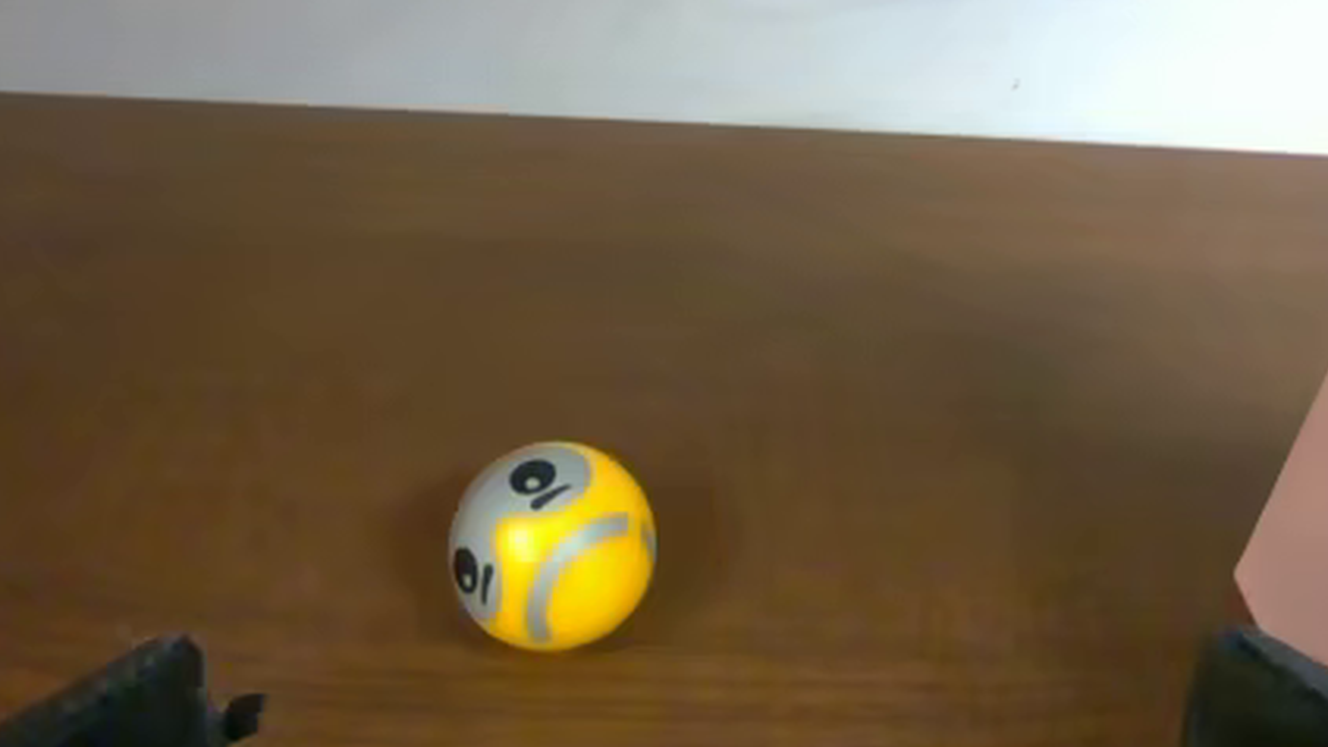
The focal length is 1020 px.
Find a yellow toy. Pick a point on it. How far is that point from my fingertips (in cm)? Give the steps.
Where the fingertips would meet: at (704, 686), depth ≈ 9.5 cm
Yellow toy: at (554, 528), depth ≈ 27.4 cm
Ahead = object depth - fingertip depth = 27.4 - 9.5 = 17.9 cm
Right of the fingertips ≈ -4.2 cm
Down from the fingertips ≈ 2.1 cm
Straight-line distance = √(ahead² + right² + down²) = √(17.9² + (-4.2)² + 2.1²) = 18.5 cm
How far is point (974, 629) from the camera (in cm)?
30.9
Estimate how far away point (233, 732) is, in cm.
27.2
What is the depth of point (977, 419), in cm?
39.3
